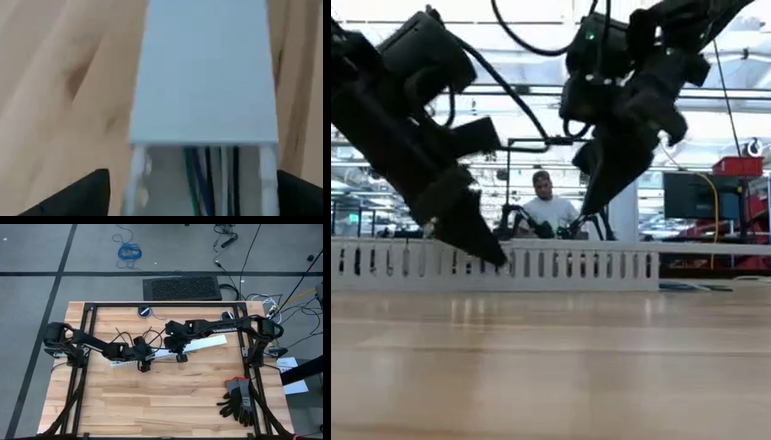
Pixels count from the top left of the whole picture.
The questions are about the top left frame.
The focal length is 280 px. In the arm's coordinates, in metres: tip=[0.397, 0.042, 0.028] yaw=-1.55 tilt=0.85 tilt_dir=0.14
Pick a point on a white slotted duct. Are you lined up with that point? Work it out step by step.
White slotted duct: at (201, 106)
Where the gripper would land, going straight down: (196, 202)
Error right in the image ~ 0.005 m
Error up in the image ~ 0.022 m
Image right, in the arm's axes = (cos(yaw), sin(yaw)) = (cos(-1.55), sin(-1.55)) = (0.021, -1.000)
Image up, in the arm's axes = (-sin(yaw), cos(yaw)) = (1.000, 0.021)
Move = error right * image right + error up * image up = 0.005 * (0.021, -1.000) + 0.022 * (1.000, 0.021) = (0.022, -0.005) m
Goal = tip + move = (0.397, 0.042) + (0.022, -0.005) = (0.419, 0.037) m
Length of the move = sqrt(0.022**2 + (-0.005)**2) = 0.023 m
Lined up (within 0.02 m)? 0.023 >= 0.02, so no
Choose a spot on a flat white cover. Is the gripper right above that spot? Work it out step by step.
Flat white cover: at (204, 62)
Where the gripper would land, going straight down: (196, 202)
Error right in the image ~ 0.008 m
Error up in the image ~ 0.042 m
Image right, in the arm's axes = (cos(yaw), sin(yaw)) = (cos(-1.55), sin(-1.55)) = (0.021, -1.000)
Image up, in the arm's axes = (-sin(yaw), cos(yaw)) = (1.000, 0.021)
Move = error right * image right + error up * image up = 0.008 * (0.021, -1.000) + 0.042 * (1.000, 0.021) = (0.042, -0.007) m
Goal = tip + move = (0.397, 0.042) + (0.042, -0.007) = (0.439, 0.035) m
Length of the move = sqrt(0.042**2 + (-0.007)**2) = 0.043 m
Lined up (within 0.02 m)? 0.043 >= 0.02, so no
